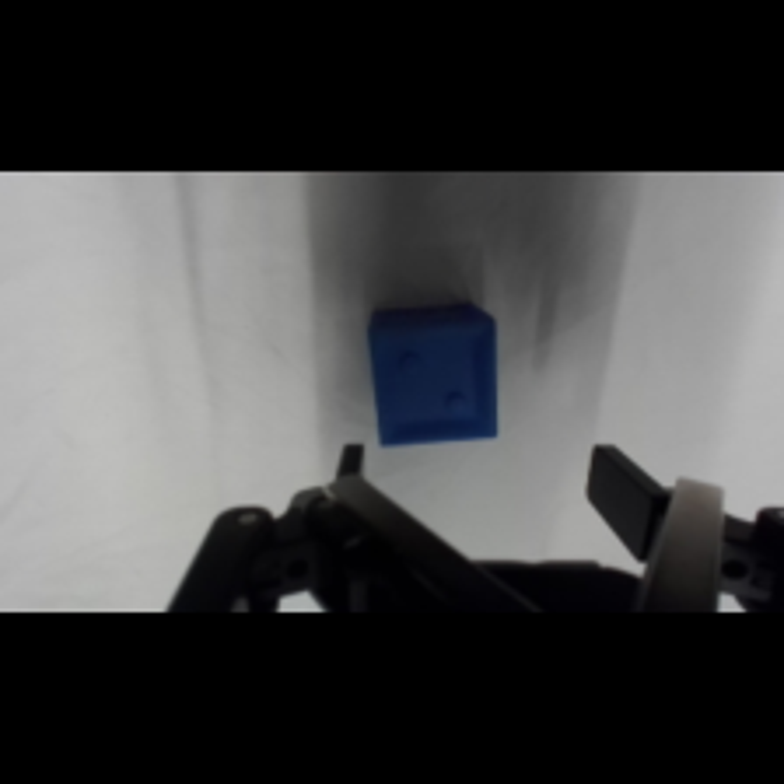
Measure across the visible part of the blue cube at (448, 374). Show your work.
Real size ≈ 5.2 cm
Endpoints: (376, 379), (495, 371)
Apparent size = √((495 - 376)² + (379 - 371)²) = 119 px
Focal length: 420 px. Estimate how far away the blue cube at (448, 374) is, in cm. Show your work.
Depth = focal length × real size / apparent size = 420 × 5.2 / 119 = 18.4 cm
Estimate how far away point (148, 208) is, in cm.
20.9
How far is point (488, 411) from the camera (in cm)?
19.2
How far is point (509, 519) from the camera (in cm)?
26.3
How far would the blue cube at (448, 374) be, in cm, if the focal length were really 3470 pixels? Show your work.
Depth = focal length × real size / apparent size = 3470 × 5.2 / 119 = 151.6 cm
